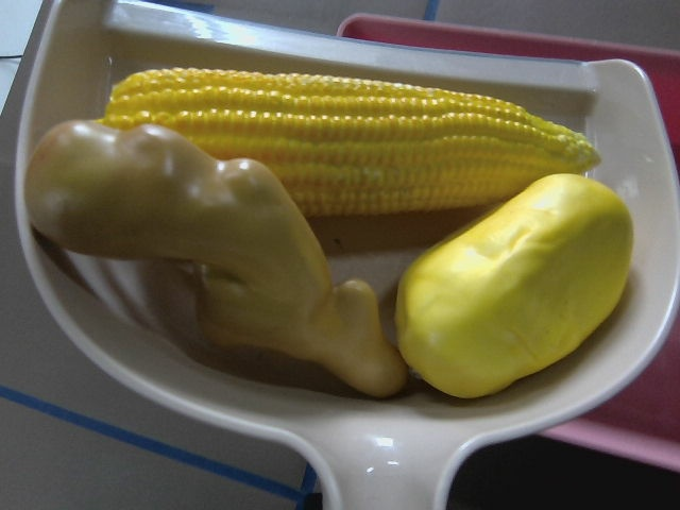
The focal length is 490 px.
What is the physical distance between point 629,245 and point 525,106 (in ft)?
0.288

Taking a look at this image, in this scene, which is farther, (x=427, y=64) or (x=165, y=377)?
(x=427, y=64)

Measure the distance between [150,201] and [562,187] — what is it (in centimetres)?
12.1

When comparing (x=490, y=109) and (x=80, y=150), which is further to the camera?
(x=490, y=109)

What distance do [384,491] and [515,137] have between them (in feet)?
0.398

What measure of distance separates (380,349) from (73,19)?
0.163 meters

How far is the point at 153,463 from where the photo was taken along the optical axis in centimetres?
41.8

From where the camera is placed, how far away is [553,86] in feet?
0.710

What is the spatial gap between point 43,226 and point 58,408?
391 mm

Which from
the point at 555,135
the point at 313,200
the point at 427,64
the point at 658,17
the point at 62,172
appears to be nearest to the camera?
the point at 62,172

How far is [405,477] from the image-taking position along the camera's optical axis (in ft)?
0.405

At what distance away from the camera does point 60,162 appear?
11.7 centimetres

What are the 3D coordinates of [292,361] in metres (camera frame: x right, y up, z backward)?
(-0.016, -0.035, -0.165)

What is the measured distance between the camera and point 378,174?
160 millimetres

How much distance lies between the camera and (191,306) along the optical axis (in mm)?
159

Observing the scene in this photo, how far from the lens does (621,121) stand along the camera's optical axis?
215mm

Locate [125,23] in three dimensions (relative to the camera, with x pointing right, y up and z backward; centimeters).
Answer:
(-8.5, 9.3, -19.5)

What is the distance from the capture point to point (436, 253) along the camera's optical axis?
0.156 meters

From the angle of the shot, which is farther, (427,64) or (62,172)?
(427,64)

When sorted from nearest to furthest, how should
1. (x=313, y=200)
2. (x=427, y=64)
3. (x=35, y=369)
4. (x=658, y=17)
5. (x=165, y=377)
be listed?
(x=165, y=377) < (x=313, y=200) < (x=427, y=64) < (x=658, y=17) < (x=35, y=369)

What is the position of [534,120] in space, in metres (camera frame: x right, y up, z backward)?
(0.069, 0.049, -0.176)

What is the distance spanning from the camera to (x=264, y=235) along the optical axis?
0.130 meters

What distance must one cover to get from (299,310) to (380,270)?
0.051 metres
